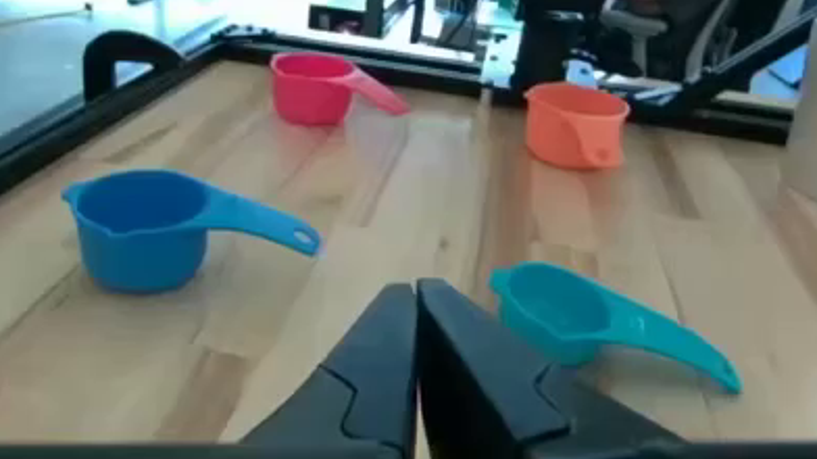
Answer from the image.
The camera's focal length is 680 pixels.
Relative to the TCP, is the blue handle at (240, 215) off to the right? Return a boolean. false
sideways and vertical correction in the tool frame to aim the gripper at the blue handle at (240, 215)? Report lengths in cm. left: 7.2 cm, down: 8.5 cm
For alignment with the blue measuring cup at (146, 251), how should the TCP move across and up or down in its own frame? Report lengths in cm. left: 12.0 cm, down: 9.8 cm
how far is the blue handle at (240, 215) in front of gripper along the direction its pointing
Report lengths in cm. 25.4 cm
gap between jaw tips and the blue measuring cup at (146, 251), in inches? 11.1 in
